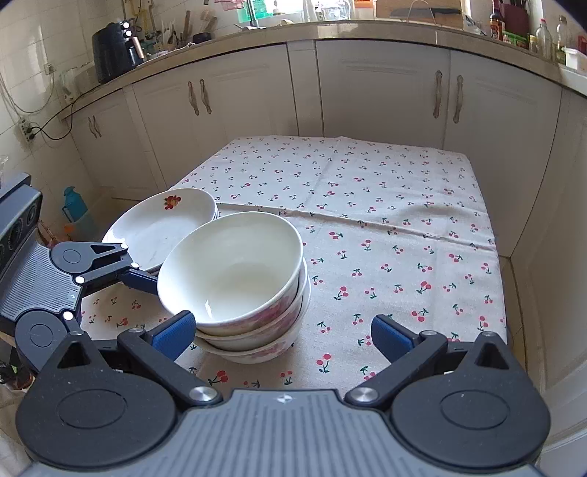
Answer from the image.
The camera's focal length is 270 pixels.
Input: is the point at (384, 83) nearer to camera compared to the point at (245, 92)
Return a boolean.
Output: true
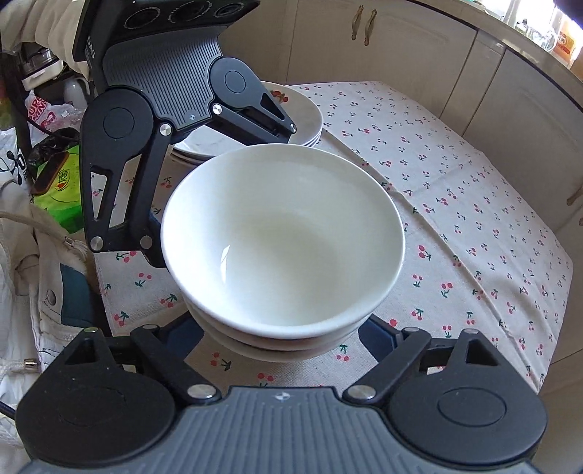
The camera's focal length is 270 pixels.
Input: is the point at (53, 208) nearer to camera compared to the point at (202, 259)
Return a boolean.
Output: false
